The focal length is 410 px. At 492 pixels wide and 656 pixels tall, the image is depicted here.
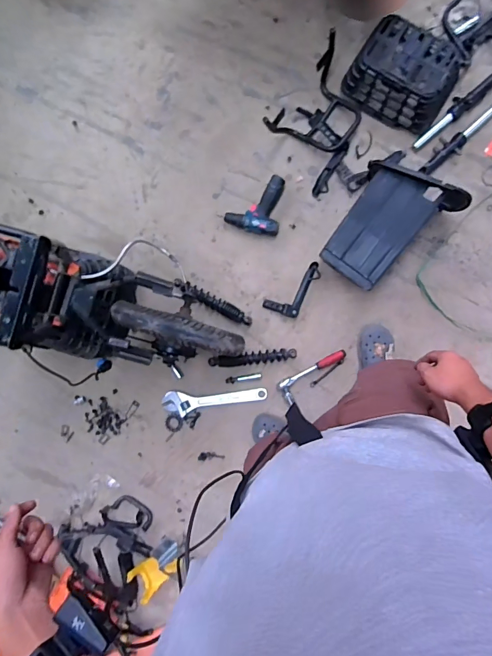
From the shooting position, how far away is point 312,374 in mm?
1294

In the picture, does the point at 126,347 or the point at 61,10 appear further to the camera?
the point at 61,10

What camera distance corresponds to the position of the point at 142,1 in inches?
54.58

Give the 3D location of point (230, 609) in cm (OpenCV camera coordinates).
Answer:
(-1.1, 20.5, 28.9)

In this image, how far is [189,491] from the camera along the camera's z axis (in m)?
1.32

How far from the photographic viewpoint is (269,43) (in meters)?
1.34

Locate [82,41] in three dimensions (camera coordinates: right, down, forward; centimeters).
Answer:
(-54.1, -95.3, 142.4)

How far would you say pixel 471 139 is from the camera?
4.103 feet

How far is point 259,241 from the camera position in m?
1.35

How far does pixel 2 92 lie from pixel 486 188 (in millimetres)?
1618

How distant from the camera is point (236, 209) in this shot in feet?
4.45

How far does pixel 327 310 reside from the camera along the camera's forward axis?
1.29 metres

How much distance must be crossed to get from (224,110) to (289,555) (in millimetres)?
1387

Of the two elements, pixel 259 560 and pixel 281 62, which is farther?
pixel 281 62

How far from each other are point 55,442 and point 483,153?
165.6cm

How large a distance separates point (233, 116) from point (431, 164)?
65.7cm

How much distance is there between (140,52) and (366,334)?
47.00 inches

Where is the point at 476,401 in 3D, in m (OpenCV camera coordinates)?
(0.292, 0.094, 0.496)

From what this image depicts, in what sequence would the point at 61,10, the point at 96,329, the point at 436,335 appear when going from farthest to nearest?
the point at 61,10, the point at 436,335, the point at 96,329

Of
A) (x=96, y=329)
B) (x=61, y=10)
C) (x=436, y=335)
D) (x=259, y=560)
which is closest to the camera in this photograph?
(x=259, y=560)

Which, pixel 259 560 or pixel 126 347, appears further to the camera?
pixel 126 347

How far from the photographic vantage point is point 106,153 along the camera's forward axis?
4.614ft

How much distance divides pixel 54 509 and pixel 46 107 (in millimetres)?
1337
